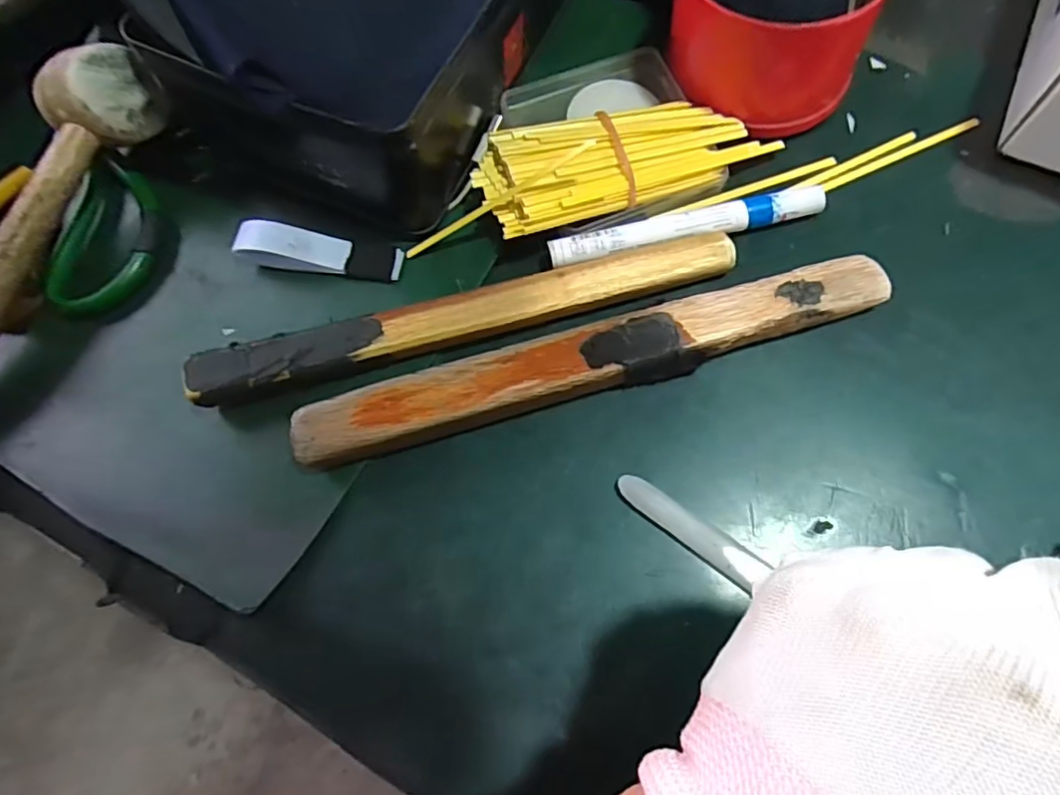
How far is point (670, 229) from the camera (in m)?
0.30
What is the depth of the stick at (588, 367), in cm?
27.8
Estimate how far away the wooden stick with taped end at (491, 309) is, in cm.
29.3
